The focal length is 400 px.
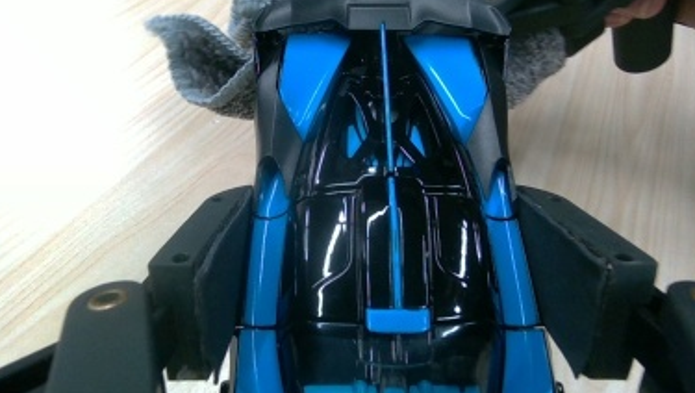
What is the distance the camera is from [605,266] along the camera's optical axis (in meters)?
0.06

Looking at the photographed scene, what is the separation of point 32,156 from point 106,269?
8.1 cm

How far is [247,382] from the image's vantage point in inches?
3.06

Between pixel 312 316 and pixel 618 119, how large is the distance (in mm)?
258

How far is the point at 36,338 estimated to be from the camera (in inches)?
5.78

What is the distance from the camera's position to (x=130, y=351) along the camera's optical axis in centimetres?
5.3

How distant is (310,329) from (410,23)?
0.07 meters

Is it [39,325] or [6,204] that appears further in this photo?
[6,204]

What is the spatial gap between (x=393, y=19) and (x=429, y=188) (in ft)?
0.13

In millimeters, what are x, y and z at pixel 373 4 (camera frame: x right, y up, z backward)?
(6, 45, -94)

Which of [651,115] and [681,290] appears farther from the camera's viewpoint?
[651,115]

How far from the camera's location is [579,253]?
0.07m

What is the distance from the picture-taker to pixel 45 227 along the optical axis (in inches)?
6.82

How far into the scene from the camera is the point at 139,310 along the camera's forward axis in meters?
0.06

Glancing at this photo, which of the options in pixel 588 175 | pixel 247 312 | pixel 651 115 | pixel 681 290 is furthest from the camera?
pixel 651 115

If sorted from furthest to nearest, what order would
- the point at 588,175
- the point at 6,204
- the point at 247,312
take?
the point at 588,175 → the point at 6,204 → the point at 247,312

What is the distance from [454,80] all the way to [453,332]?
0.183ft

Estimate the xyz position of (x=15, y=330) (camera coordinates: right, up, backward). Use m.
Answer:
(-0.123, -0.050, -0.148)

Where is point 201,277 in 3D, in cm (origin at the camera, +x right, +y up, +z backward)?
(-2.4, -1.3, -6.5)

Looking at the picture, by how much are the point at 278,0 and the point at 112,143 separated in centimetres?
15.2

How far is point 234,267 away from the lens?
0.263 ft

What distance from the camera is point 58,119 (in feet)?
0.69
